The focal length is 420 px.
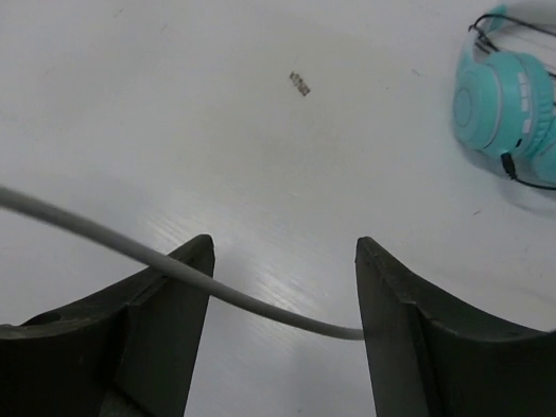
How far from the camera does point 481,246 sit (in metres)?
0.325

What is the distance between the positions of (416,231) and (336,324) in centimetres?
9.8

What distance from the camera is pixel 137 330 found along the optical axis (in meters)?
0.083

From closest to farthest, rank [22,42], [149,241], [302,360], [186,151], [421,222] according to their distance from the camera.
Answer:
[302,360], [421,222], [149,241], [186,151], [22,42]

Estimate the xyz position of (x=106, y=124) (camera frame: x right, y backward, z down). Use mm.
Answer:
(-169, -416, -83)

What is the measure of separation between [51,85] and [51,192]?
5.01 inches

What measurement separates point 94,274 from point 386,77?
0.318 m

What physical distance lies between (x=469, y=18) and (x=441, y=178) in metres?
0.184

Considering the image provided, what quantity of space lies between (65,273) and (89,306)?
318 mm

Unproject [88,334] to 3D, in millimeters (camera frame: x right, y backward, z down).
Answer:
(-29, -67, 20)

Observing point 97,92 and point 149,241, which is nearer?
point 149,241

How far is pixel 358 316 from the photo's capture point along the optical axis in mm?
320

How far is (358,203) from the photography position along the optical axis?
13.86 inches

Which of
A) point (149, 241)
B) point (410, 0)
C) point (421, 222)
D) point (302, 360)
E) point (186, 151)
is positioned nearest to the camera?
point (302, 360)

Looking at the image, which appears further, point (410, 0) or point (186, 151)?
point (410, 0)

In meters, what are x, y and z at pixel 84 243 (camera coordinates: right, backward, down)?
(-0.170, -0.374, 0.031)

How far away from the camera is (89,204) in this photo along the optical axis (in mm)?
387

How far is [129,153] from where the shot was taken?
0.401 m

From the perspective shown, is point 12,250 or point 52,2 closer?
point 12,250

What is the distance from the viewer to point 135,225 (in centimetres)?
37.4

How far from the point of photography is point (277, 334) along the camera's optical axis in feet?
1.063

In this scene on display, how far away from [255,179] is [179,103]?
0.117 m

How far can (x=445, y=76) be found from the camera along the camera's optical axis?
38.3 centimetres
